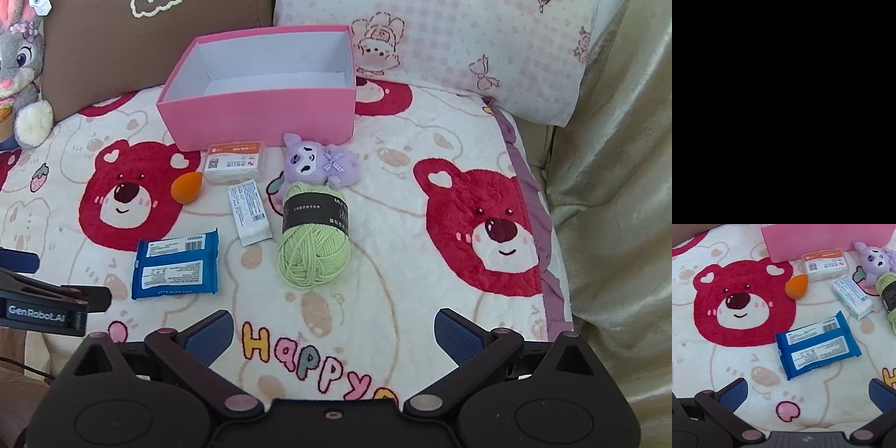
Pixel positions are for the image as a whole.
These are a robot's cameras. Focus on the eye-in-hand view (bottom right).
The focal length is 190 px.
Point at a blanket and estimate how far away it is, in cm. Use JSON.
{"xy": [678, 336], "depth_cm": 34.1}
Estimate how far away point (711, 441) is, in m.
0.05
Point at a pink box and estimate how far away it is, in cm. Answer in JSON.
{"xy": [830, 237], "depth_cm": 34.3}
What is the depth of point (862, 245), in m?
0.36
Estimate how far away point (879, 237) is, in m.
0.36
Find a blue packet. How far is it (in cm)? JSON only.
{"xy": [817, 344], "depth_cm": 30.5}
